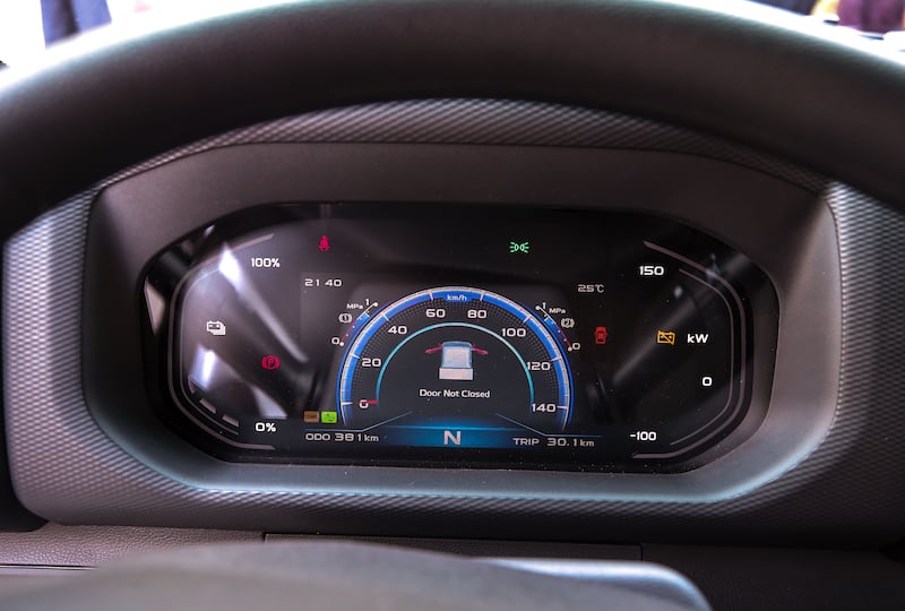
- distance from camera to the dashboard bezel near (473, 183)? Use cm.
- 66.4cm
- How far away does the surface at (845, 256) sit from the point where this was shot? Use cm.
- 64.7cm
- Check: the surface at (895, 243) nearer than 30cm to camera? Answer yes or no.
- no
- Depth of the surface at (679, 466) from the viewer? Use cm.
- 71.4cm
